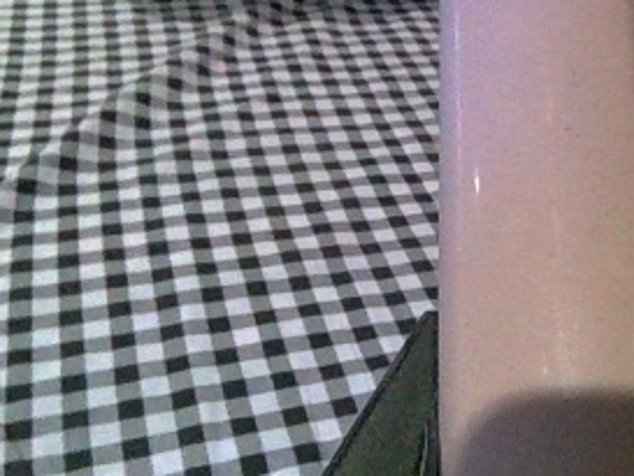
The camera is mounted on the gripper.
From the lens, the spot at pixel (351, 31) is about 710 mm away.
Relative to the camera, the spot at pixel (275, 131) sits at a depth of 583 mm.
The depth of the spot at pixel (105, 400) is 409 mm.
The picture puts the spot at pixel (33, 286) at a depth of 466 mm.
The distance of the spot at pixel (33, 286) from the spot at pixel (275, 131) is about 181 mm.
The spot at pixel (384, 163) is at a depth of 555 mm.
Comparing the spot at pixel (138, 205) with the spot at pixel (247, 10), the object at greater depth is the spot at pixel (247, 10).
